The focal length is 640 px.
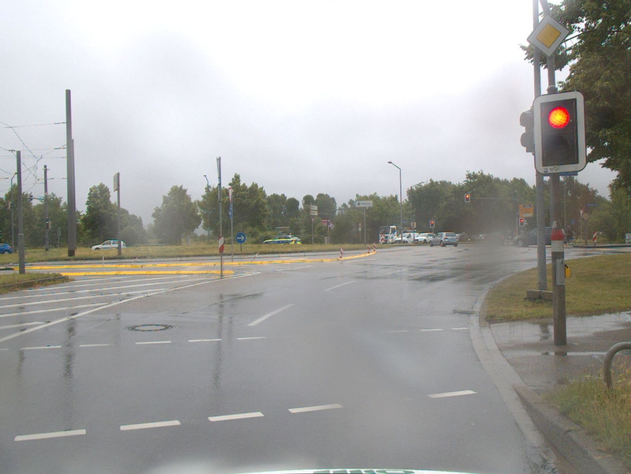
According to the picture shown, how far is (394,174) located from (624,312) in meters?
34.1

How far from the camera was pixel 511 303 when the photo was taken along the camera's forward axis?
40.2ft

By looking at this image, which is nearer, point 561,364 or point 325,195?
point 561,364

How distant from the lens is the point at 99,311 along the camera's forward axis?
1214 centimetres

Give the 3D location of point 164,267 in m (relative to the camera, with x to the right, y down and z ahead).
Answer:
(-6.01, 1.16, 25.56)

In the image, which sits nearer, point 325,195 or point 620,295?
point 620,295

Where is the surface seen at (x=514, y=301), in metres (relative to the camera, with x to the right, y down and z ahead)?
(3.95, 1.23, 12.53)

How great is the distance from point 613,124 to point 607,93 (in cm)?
154

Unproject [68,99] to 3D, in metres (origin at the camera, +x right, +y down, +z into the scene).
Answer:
(-13.35, -7.06, 34.65)

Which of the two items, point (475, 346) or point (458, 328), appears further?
point (458, 328)

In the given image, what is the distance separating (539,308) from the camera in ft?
38.2

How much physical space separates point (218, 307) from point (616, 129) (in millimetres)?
12747

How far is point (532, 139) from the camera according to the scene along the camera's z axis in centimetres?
869

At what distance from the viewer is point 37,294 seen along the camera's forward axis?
1500 cm

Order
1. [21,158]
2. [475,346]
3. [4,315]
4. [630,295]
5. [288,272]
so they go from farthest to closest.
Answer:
1. [288,272]
2. [21,158]
3. [630,295]
4. [4,315]
5. [475,346]

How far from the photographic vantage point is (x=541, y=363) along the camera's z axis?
730 cm

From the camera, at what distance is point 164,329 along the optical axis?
10.0 meters

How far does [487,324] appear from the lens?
10.5 metres

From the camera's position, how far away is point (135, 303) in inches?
521

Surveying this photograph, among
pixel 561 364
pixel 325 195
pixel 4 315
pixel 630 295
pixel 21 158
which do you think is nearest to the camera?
pixel 561 364

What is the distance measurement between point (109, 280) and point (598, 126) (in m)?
14.4

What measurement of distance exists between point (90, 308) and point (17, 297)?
117 inches

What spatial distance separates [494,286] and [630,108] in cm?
547
